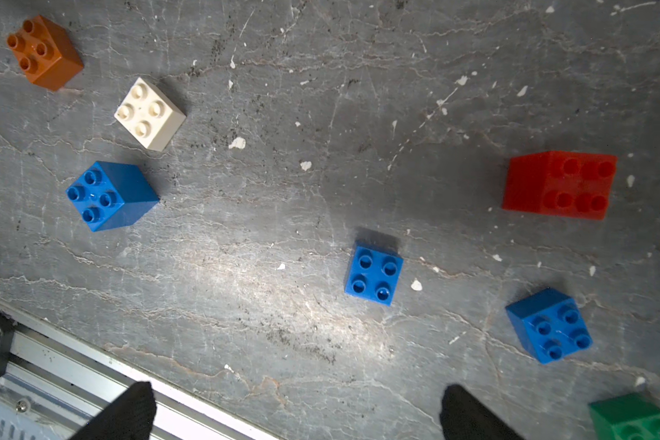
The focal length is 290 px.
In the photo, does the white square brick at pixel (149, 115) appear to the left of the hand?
yep

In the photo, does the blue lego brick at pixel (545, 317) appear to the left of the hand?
nope

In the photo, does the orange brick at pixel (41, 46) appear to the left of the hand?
yep

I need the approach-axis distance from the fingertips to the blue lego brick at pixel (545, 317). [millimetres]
80 mm

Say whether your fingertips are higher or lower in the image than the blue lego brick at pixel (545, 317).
lower

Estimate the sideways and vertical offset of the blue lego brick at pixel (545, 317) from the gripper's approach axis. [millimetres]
151 mm right, then 40 mm down

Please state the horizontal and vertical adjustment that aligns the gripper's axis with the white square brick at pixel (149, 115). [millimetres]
103 mm left, then 64 mm up

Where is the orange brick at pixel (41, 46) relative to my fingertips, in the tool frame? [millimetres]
179 mm left, then 103 mm up, then 166 mm forward

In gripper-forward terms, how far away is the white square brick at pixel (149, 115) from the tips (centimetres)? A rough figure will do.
14 cm

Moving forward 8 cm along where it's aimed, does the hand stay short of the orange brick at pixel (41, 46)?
yep

